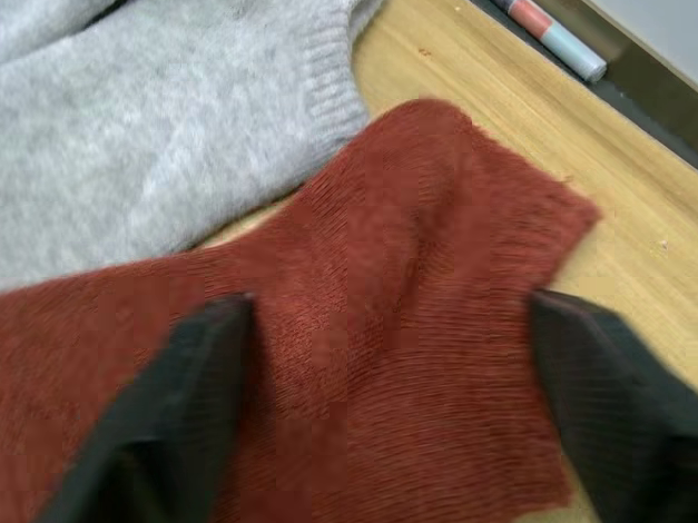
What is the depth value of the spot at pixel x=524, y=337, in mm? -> 93 mm from the camera.
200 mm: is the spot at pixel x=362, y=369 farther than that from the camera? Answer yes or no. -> no
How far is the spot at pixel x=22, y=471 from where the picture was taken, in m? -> 0.079 m or so.
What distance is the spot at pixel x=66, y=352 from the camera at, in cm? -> That's 9.2 cm.
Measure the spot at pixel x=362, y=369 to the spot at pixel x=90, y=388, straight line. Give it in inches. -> Just about 2.2 in.
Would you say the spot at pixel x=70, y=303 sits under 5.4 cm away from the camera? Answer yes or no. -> no
